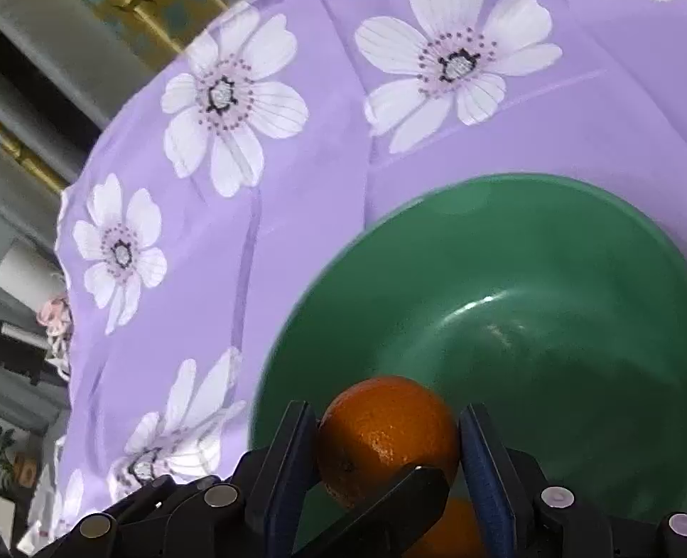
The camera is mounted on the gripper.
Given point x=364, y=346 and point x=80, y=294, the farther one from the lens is point x=80, y=294.
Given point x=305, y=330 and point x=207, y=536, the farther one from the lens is point x=305, y=330.
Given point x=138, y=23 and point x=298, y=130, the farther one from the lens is point x=138, y=23.
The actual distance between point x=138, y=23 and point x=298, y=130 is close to 0.64 meters.
